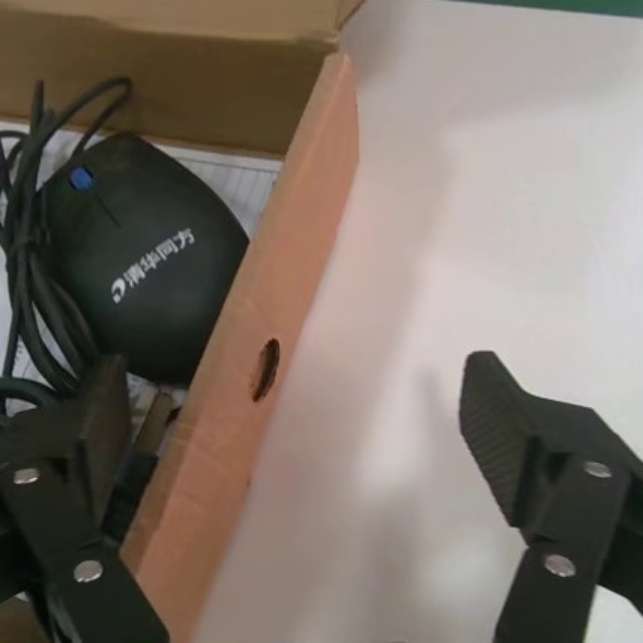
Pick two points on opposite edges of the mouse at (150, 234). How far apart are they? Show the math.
Physical size ≈ 6.2 cm
Endpoints: (88, 324), (194, 172)
Size in pixels = √((194 − 88)² + (324 − 172)²) = 185 px
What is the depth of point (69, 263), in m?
0.206
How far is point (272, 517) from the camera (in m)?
0.209
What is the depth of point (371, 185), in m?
0.238
